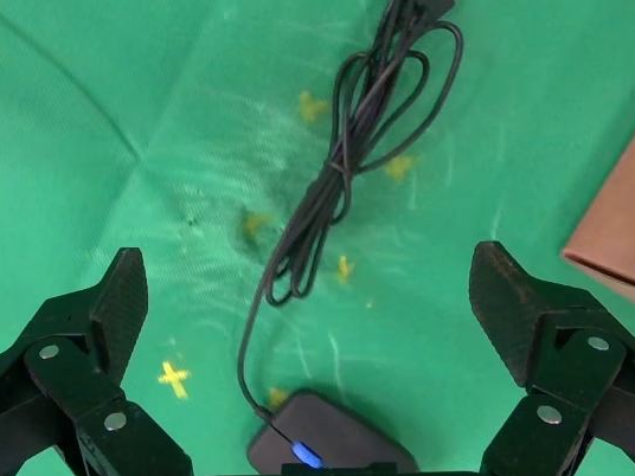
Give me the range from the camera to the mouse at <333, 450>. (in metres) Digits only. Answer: 0.305
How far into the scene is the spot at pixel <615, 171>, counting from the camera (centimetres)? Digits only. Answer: 31.1
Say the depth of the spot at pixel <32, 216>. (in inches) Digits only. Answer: 8.5
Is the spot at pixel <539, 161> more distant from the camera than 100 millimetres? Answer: Yes
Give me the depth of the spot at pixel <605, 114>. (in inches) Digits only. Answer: 11.9
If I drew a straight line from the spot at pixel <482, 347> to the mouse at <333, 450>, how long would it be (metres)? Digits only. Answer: 0.111
